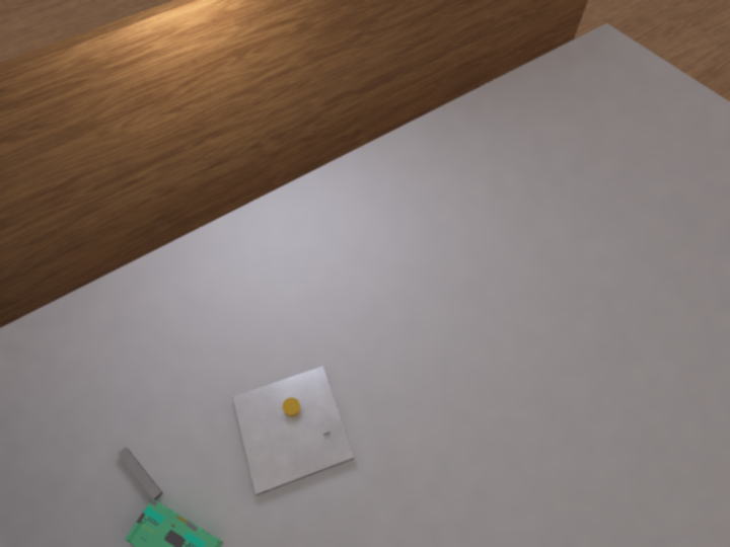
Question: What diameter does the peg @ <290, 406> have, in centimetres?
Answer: 2.6cm

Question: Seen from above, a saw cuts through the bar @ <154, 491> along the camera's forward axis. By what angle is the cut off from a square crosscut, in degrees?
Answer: 44°

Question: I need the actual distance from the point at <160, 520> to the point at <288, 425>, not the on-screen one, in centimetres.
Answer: 20.7cm

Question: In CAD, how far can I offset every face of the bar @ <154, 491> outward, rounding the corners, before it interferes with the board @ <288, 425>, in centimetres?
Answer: 12.5cm

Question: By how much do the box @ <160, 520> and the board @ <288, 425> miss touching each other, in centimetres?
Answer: 7.1cm

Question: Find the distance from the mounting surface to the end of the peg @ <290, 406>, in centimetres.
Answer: 1.3cm

